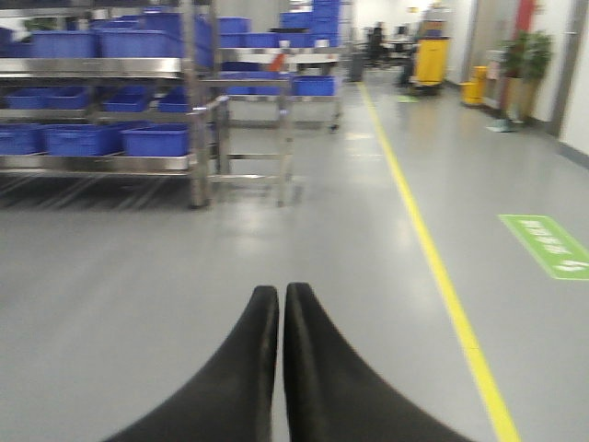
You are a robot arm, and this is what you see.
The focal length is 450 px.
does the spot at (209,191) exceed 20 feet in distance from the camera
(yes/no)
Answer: no
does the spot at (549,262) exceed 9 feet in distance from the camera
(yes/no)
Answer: no
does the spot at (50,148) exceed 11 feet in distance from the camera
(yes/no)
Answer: no
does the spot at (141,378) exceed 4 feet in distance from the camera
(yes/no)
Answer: yes
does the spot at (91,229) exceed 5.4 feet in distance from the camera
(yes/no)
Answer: yes
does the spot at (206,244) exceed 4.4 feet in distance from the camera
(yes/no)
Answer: yes
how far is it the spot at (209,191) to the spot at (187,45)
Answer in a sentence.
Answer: From the spot at (209,191) to the spot at (187,45) it is 2.9 feet.
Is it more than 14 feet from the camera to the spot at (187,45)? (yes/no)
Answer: no
